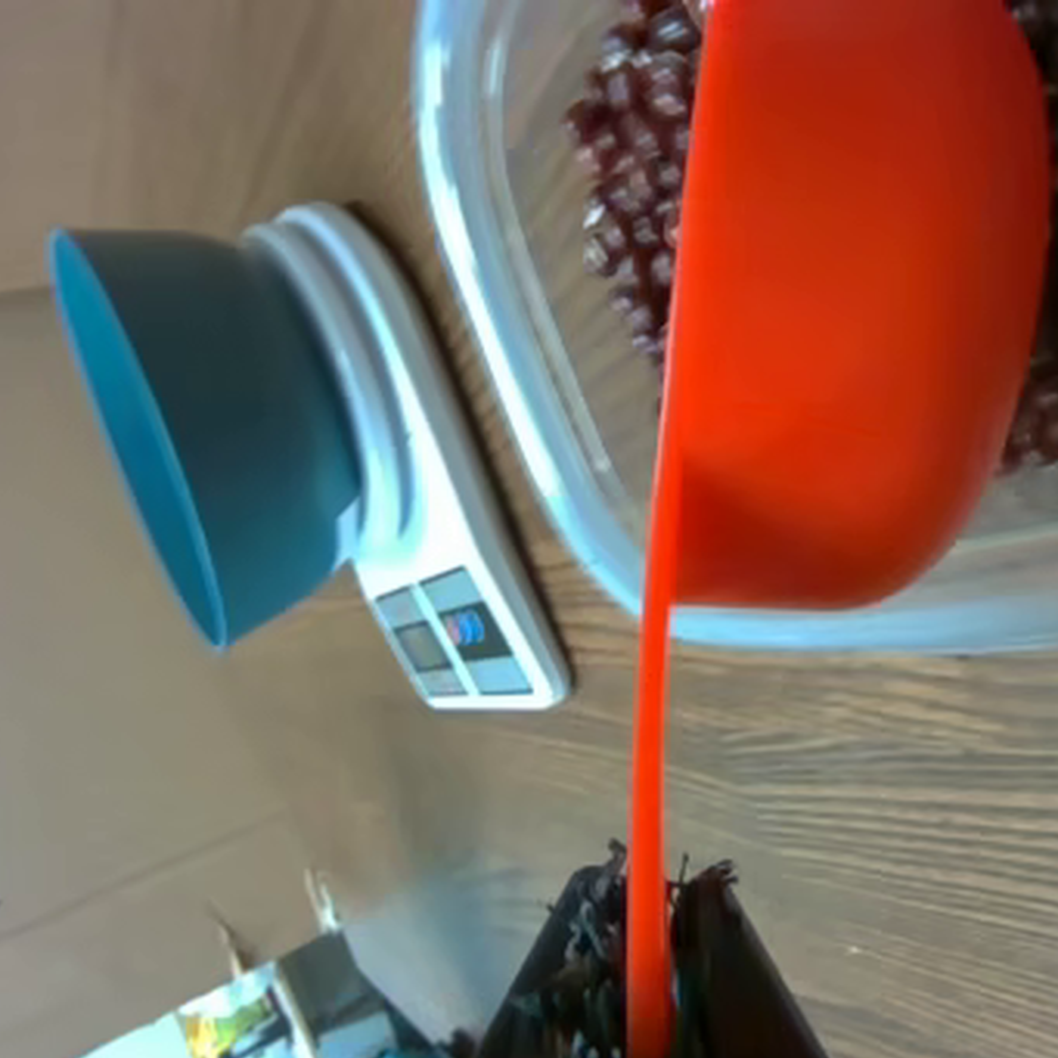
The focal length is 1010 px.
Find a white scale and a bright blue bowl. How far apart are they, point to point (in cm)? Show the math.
White scale: pixel (423, 541), depth ≈ 40.1 cm
Bright blue bowl: pixel (203, 361), depth ≈ 32.7 cm
Gap in the image plane ≈ 7.9 cm
Depth gap = 40.1 − 32.7 = 7.4 cm
Total distance = √(gap in the image plane² + depth gap²) = √(7.9² + 7.4²) = 10.8 cm
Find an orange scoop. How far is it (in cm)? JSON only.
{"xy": [864, 190], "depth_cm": 8.9}
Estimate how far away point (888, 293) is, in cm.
9.0
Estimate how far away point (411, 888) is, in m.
0.763
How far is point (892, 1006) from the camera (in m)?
0.286
